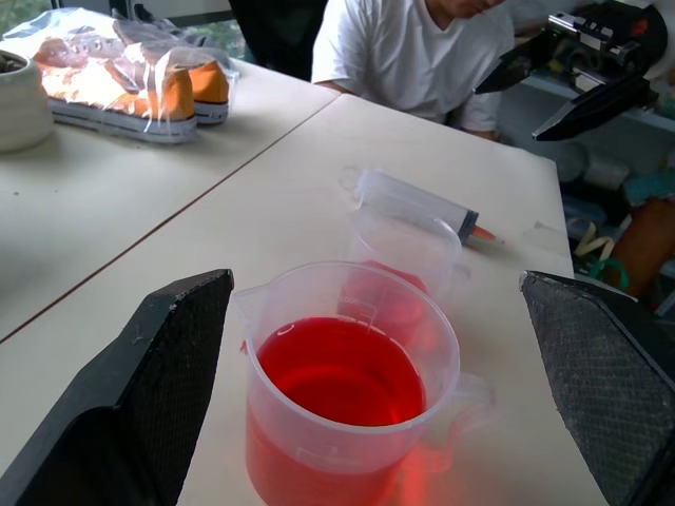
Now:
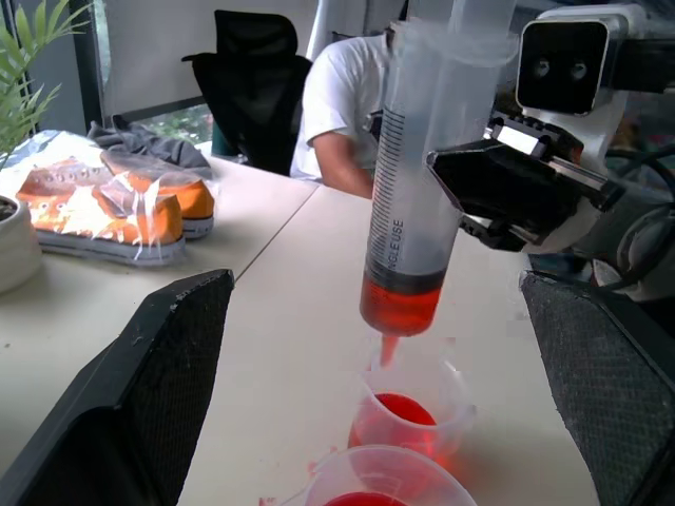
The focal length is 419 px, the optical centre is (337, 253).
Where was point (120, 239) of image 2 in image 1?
[130, 111]
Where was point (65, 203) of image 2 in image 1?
[78, 75]
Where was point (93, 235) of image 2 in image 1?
[104, 106]
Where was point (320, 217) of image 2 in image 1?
[339, 120]
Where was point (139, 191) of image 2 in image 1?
[150, 63]
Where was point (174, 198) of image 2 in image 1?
[185, 73]
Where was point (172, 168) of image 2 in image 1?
[186, 45]
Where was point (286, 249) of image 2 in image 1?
[300, 143]
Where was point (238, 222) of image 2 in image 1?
[254, 116]
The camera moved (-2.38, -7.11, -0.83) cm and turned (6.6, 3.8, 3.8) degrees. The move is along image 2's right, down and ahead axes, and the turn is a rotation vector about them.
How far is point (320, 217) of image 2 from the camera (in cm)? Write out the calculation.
Match in image 1: (339, 120)
Lens distortion: small
Corrected for the turn = (339, 120) rotated by (-6.6, -3.8, -3.8) degrees = (304, 172)
Disparity in y = 172 - 217 = -45 px
Pixels from centre = 172 - 253 = -81 px
Depth = (focal length * move down - pixels from centre * move ahead) / disparity = (419 * (-7.11) - (-81) * (-0.83)) / (-45) = (-2979.09 - 67.23) / (-45) = -3046.32 / (-45) = 67.7 cm
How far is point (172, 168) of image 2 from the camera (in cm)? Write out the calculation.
Match in image 1: (186, 45)
Lens distortion: small
Corrected for the turn = (186, 45) rotated by (-6.6, -3.8, -3.8) degrees = (150, 108)
Disparity in y = 108 - 168 = -60 px
Pixels from centre = 108 - 253 = -145 px
Depth = (focal length * move down - pixels from centre * move ahead) / disparity = (419 * (-7.11) - (-145) * (-0.83)) / (-60) = (-2979.09 - 120.35) / (-60) = -3099.44 / (-60) = 51.7 cm
